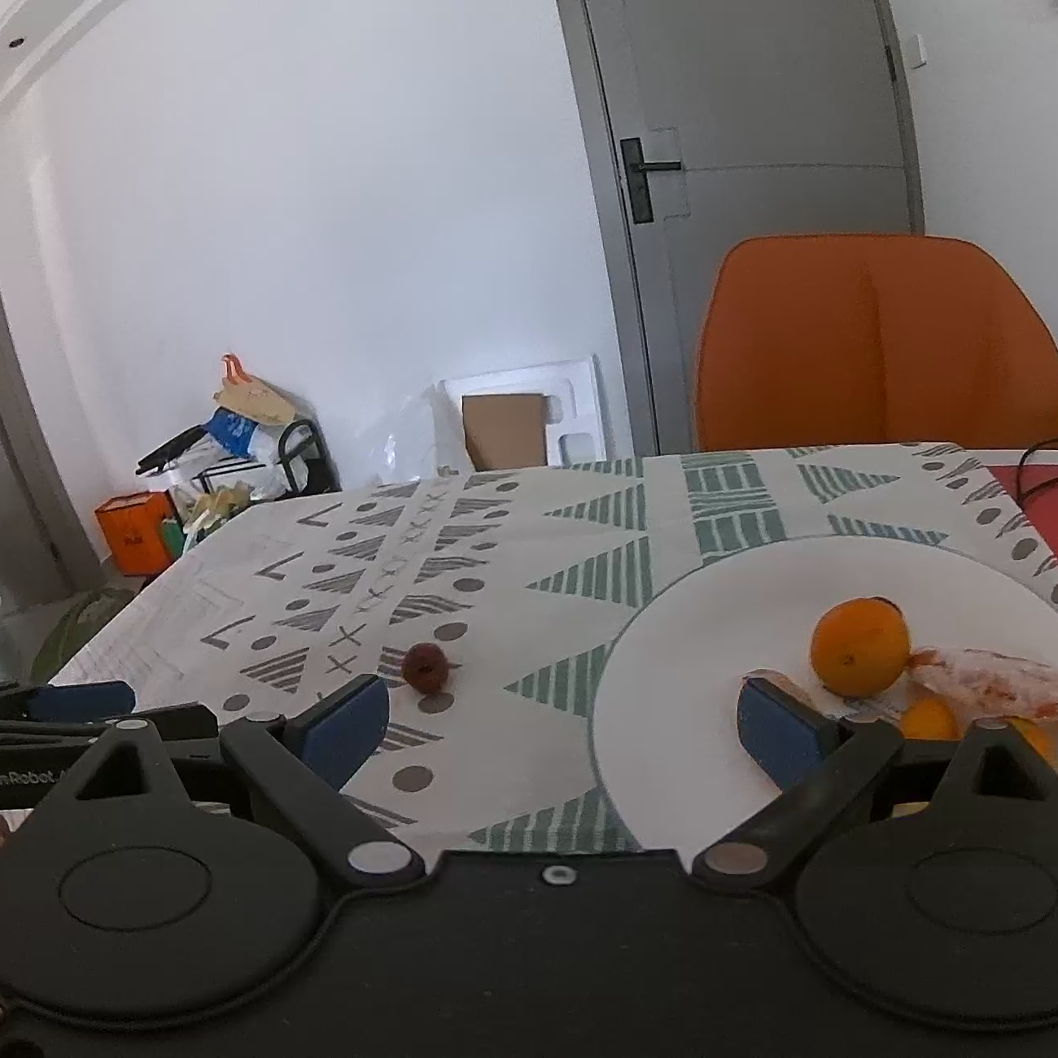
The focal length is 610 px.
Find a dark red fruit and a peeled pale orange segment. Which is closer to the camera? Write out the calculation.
Dark red fruit: at (426, 668), depth ≈ 28.9 cm
Peeled pale orange segment: at (1003, 684), depth ≈ 16.5 cm
Comparison: 16.5 < 28.9
Closer to the camera: peeled pale orange segment
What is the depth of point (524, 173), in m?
1.40
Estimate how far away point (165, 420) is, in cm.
195.2
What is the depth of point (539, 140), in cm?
134.5
